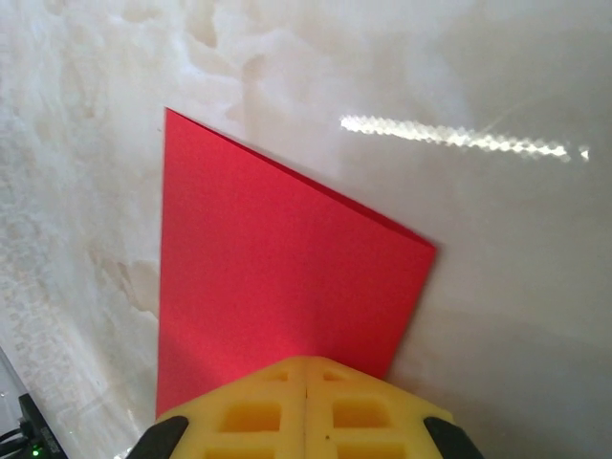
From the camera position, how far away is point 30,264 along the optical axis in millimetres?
289

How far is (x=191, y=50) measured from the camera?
0.103 meters

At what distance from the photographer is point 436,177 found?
0.067 m

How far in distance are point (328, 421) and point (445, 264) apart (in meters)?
0.035

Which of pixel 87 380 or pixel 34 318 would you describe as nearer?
pixel 87 380

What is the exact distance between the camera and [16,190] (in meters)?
0.263

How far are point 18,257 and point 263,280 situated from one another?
1.000 ft

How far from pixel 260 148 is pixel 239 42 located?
2.6cm

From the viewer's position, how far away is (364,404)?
71 millimetres

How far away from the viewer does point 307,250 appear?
9.0 centimetres

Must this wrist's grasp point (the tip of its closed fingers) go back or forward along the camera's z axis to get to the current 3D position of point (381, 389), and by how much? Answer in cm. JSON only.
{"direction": "back", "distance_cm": 2.1}

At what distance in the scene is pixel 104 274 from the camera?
18.6cm

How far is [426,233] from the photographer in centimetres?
7.1

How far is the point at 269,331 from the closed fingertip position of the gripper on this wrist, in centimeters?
2.0

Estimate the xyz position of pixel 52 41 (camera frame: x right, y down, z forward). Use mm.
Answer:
(-112, -84, 163)

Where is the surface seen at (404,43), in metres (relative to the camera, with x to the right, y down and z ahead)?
(0.017, -0.033, 0.065)

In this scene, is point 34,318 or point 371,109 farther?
point 34,318

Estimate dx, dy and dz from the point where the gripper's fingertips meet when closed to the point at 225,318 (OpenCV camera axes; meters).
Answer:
(-0.027, -0.008, 0.028)

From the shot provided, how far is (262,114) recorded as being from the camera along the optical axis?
9.1cm

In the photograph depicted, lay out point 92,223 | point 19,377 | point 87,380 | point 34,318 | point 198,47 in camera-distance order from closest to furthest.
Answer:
point 198,47 < point 92,223 < point 87,380 < point 34,318 < point 19,377

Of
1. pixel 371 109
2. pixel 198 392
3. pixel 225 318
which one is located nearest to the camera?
pixel 371 109

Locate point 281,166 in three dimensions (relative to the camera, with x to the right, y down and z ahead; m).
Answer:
(-0.006, -0.016, 0.091)

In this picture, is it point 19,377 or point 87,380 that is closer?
point 87,380

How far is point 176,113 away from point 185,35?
2.2 centimetres

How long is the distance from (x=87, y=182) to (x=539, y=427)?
18.8 cm

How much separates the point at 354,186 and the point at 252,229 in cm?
3.5

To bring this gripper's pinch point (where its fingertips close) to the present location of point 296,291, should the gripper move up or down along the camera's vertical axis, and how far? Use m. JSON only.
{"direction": "up", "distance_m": 0.021}
